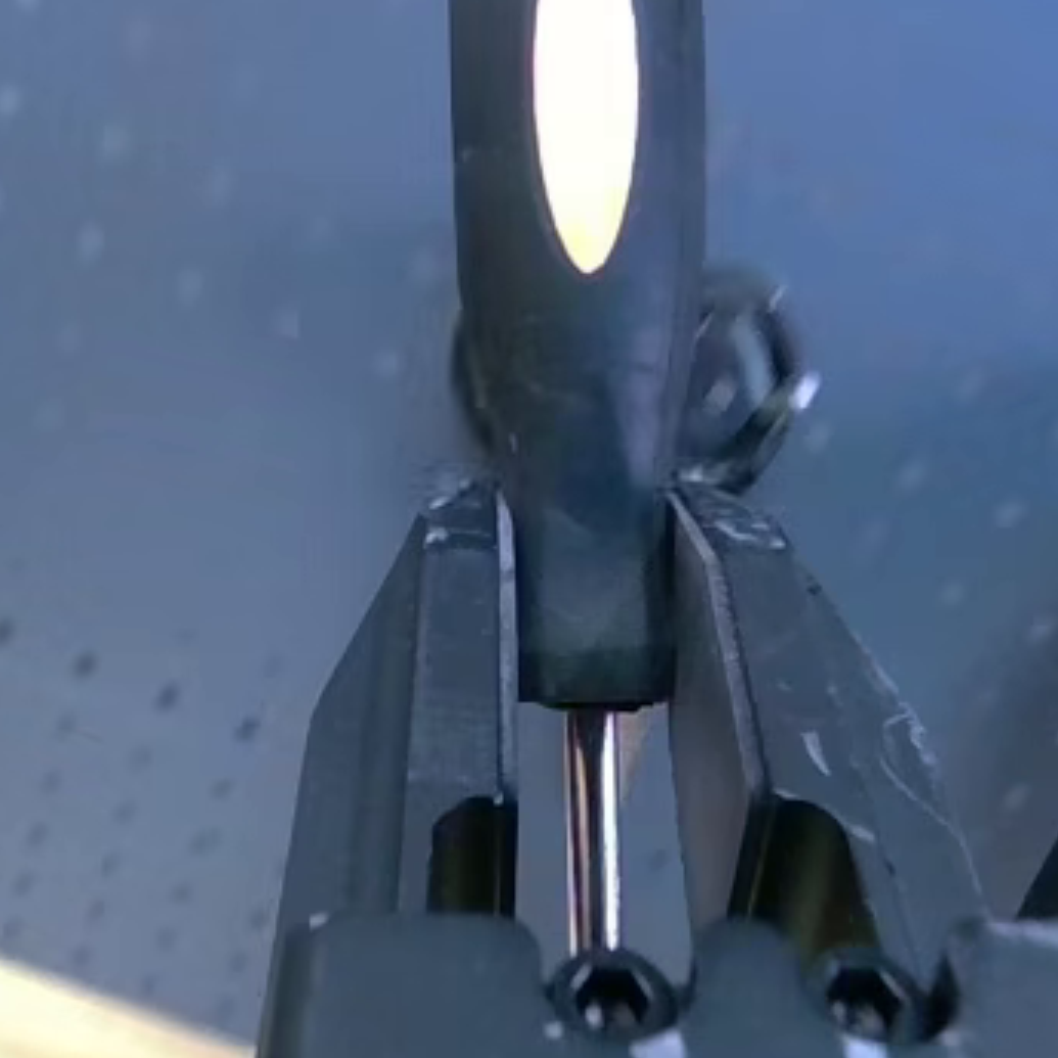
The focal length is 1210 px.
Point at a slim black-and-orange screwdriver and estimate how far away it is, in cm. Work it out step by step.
Position in the image: (571, 185)
Edge pixels: (467, 358), (687, 352)
Span in the image = √((687 - 467)² + (358 - 352)²) = 220 px
Real span ≈ 2.2 cm
Distance from the camera = focal length × real span / span in the image = 1210 × 2.2 / 220 = 12.1 cm
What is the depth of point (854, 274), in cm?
26.2
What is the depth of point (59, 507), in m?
0.313
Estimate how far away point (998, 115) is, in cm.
24.4
